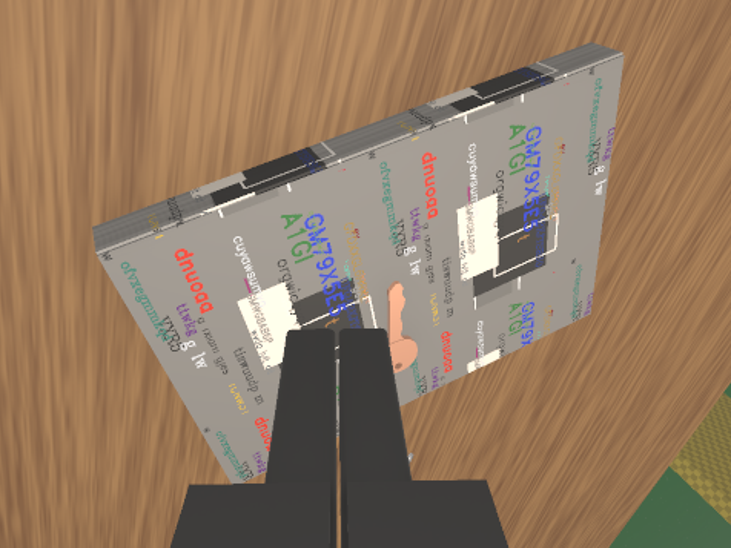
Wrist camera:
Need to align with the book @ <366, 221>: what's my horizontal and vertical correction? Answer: right 1.2 centimeters, up 0.5 centimeters
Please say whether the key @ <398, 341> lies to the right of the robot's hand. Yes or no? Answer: yes
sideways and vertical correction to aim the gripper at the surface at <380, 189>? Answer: right 1.6 centimeters, up 1.8 centimeters
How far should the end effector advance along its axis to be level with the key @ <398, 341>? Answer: 10.4 centimeters
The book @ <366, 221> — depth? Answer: 21.7 centimeters
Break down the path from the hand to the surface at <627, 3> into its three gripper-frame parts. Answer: right 11.9 centimeters, up 8.0 centimeters, forward 14.0 centimeters
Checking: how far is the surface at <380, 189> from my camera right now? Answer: 21.1 centimeters
